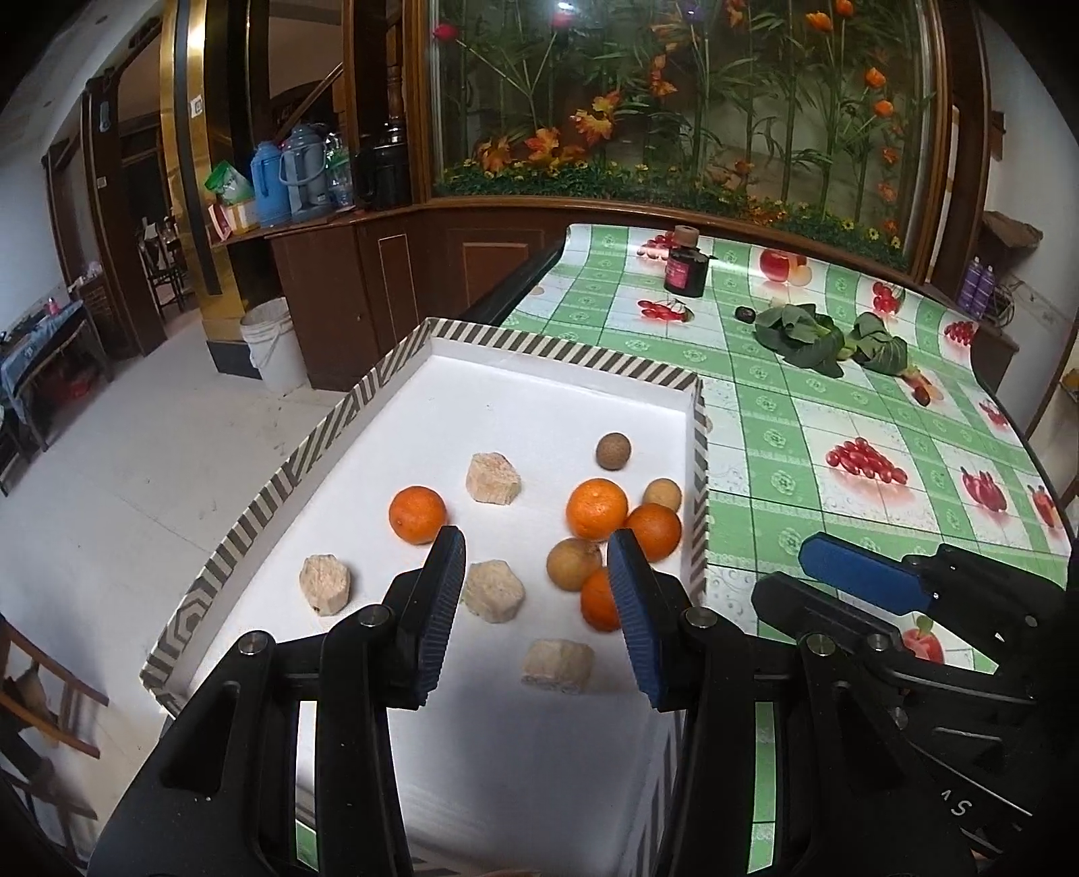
| the round brown fruit @ (574, 558) physical width (inches) | 1 |
| the plastic bag @ (226, 181) observed depth (inches) | 42 |
| straight-line distance the plastic bag @ (226, 181) to the round brown fruit @ (574, 558) (inches) | 75 |
